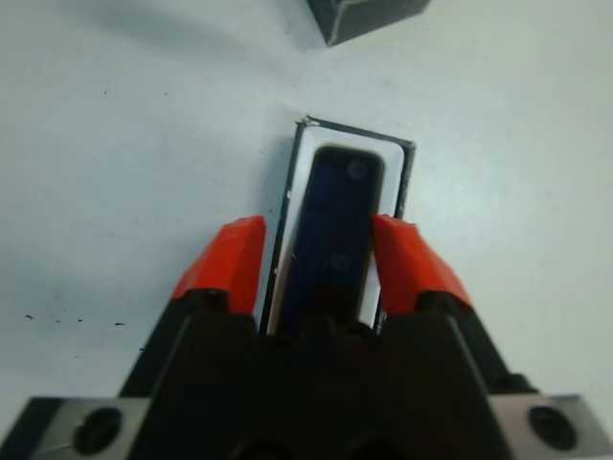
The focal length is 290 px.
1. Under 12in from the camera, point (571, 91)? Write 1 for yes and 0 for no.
1
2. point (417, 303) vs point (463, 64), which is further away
Point (463, 64).
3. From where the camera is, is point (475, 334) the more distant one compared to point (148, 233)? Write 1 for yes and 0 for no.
0
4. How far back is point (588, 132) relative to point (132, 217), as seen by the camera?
1.3in.
